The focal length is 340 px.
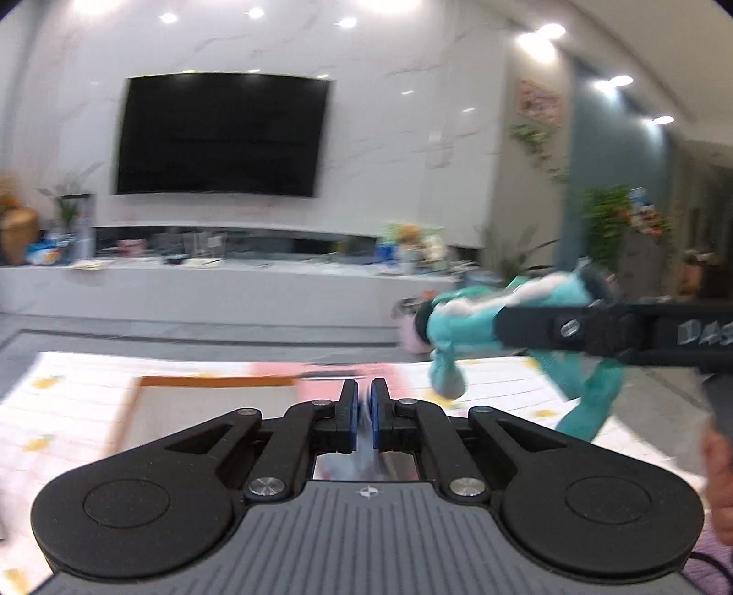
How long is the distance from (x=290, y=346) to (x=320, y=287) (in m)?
0.360

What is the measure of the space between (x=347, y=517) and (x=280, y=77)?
191.3 cm

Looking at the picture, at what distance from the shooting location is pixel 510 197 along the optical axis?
7.091 feet

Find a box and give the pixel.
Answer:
[206, 412]

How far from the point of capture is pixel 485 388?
0.635 metres

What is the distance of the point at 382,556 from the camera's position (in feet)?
0.148

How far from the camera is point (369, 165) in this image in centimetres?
184.3

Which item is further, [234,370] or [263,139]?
[263,139]

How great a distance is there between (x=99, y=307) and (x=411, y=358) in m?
1.684

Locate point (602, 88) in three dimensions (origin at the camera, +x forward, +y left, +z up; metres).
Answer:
(2.003, -2.070, 1.935)

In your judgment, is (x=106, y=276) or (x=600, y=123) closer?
(x=106, y=276)

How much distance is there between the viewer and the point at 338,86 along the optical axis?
5.316ft

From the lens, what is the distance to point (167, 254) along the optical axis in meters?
1.679

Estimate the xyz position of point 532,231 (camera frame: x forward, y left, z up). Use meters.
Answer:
(2.301, -1.230, 0.571)

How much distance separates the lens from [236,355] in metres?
1.409

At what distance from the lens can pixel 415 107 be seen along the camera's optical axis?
1.775 meters

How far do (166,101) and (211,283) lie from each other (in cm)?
103.0

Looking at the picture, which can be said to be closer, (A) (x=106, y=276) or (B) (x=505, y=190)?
(A) (x=106, y=276)
